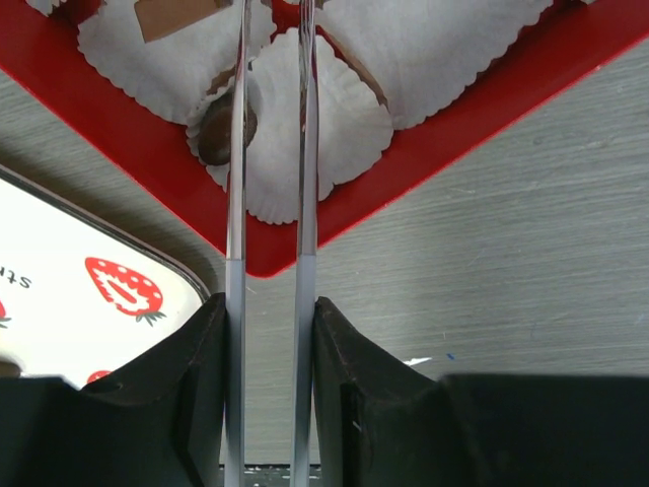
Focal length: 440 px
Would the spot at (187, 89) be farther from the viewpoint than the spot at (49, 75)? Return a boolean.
true
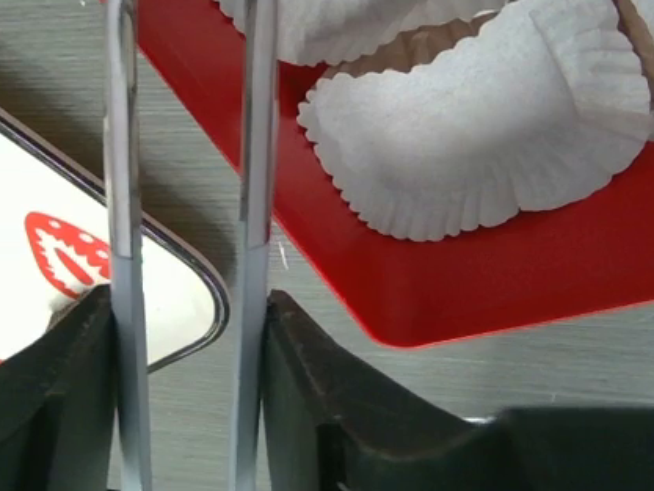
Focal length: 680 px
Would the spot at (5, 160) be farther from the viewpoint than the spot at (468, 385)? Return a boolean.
false
